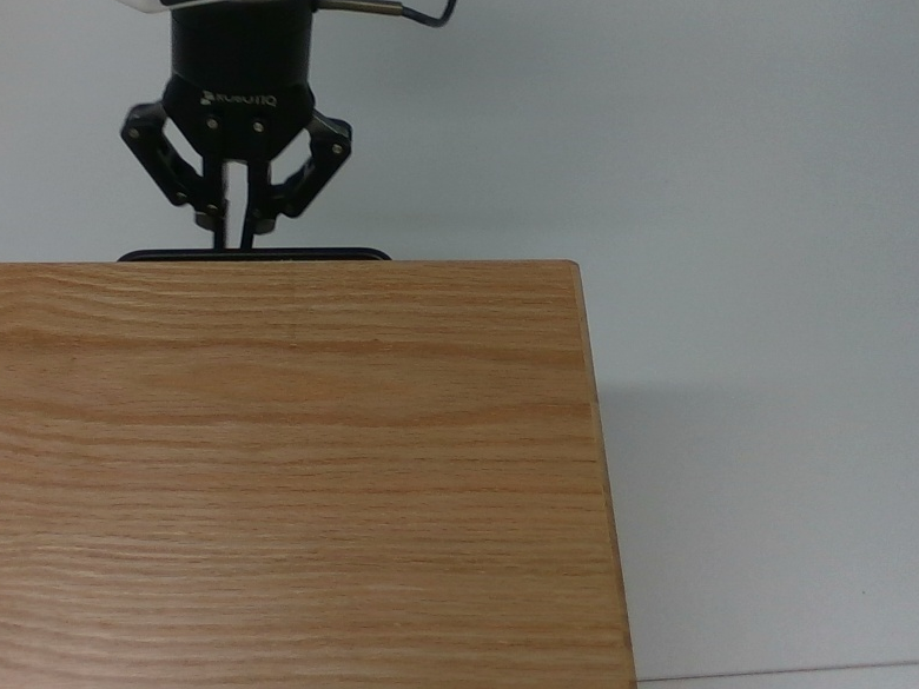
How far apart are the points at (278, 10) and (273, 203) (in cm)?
12.6
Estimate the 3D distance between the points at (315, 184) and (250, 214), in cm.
4.3
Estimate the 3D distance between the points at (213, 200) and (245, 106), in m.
0.063
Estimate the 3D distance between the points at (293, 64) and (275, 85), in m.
0.015
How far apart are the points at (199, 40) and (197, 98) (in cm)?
4.8
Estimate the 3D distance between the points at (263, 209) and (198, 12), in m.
0.129
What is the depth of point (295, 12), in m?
0.521
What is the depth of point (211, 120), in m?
0.563
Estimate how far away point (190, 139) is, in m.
0.580
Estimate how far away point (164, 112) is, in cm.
57.4
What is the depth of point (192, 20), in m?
0.520
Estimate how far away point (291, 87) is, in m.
0.546
